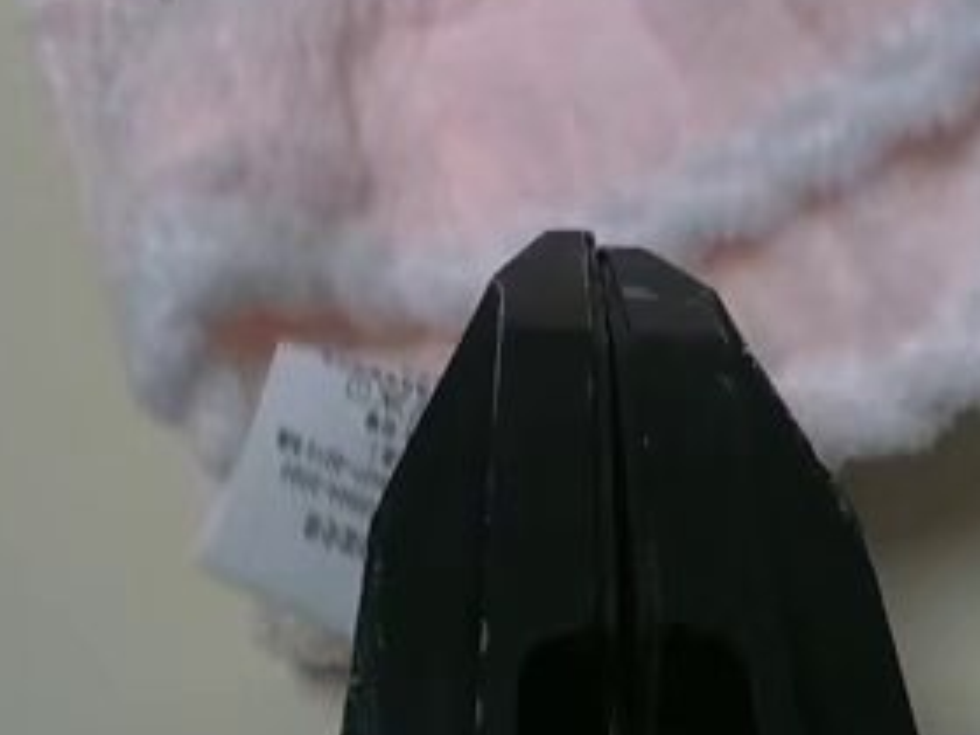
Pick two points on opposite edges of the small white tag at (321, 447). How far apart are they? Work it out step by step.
Physical size ≈ 2.3 cm
Endpoints: (270, 600), (352, 358)
Size in the image = √((352 - 270)² + (600 - 358)²) = 256 px
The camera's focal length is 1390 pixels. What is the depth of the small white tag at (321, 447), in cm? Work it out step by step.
Distance = focal length · physical size / size in the image = 1390 · 2.3 / 256 = 12.5 cm
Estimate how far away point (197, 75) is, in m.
0.150
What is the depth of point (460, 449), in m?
0.095
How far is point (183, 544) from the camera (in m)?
0.157
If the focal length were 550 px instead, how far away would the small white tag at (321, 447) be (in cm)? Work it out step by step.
Distance = focal length · physical size / size in the image = 550 · 2.3 / 256 = 4.9 cm
